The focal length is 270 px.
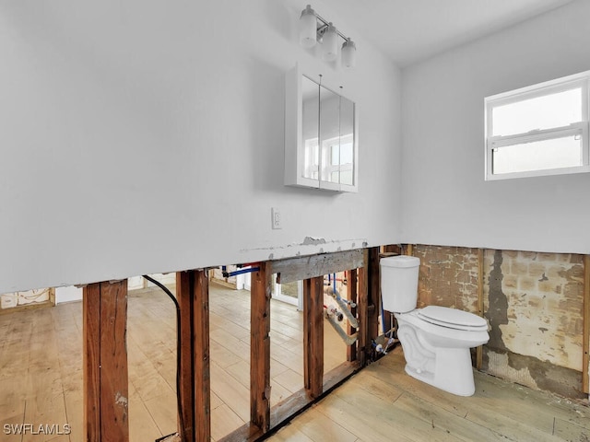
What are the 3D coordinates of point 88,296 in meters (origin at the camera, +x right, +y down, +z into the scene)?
(-0.71, 0.26, 0.93)

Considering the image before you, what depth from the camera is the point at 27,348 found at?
252cm

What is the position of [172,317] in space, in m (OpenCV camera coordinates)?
(-1.51, 1.19, 3.35)

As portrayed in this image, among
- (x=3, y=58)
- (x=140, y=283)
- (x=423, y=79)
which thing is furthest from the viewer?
(x=140, y=283)

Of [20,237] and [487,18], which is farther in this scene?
[487,18]

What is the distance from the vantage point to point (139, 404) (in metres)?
1.71

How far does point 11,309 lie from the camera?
11.6 ft

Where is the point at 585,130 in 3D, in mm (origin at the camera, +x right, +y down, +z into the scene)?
(1853, -578, 1726)

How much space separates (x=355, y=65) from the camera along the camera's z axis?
199cm

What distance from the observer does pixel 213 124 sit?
120 cm

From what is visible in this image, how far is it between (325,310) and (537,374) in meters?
1.60

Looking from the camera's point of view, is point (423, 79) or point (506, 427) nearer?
point (506, 427)

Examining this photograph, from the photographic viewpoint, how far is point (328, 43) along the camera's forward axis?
1553 millimetres

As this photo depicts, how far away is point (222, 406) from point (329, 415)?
0.66 metres

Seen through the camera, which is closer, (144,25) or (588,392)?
(144,25)

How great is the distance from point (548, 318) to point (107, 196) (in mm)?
2664

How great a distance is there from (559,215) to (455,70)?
1.33 m

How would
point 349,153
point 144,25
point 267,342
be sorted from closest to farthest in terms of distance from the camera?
point 144,25 < point 267,342 < point 349,153

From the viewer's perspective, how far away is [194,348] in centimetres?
127

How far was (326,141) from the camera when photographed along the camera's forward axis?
5.43ft

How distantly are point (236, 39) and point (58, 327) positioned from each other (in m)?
3.64

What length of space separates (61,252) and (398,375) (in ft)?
7.30

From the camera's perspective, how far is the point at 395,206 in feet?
8.05
